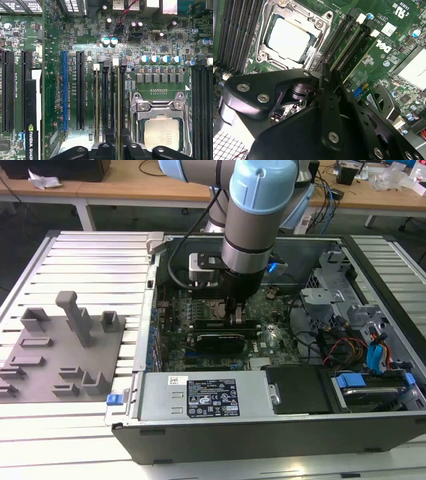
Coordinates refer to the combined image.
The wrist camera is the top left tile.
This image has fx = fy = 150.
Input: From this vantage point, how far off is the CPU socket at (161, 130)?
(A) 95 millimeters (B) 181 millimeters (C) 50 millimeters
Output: B
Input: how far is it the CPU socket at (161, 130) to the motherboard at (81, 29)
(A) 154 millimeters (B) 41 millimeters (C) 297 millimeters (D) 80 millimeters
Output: A
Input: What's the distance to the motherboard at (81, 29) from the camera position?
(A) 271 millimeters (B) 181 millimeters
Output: B
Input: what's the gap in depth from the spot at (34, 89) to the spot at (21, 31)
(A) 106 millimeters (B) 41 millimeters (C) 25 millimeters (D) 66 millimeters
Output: D
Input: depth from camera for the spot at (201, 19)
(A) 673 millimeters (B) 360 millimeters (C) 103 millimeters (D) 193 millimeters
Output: D
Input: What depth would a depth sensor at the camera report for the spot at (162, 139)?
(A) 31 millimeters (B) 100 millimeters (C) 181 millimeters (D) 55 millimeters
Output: C
